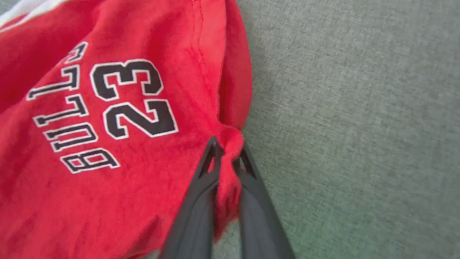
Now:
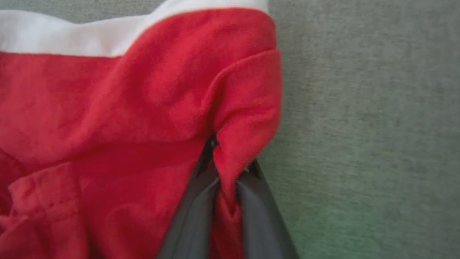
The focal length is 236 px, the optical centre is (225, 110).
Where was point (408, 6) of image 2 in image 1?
out of view
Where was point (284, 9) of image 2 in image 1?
out of view
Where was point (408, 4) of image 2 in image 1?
out of view
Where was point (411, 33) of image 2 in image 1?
out of view
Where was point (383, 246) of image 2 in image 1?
out of view
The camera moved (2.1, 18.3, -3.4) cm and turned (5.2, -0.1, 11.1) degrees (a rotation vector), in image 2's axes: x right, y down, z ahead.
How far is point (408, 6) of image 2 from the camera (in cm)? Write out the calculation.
Match in image 1: out of view, so can't triangulate
Estimated depth: about 11.1 cm
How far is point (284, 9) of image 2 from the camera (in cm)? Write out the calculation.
Match in image 1: out of view, so can't triangulate
Estimated depth: about 12.1 cm
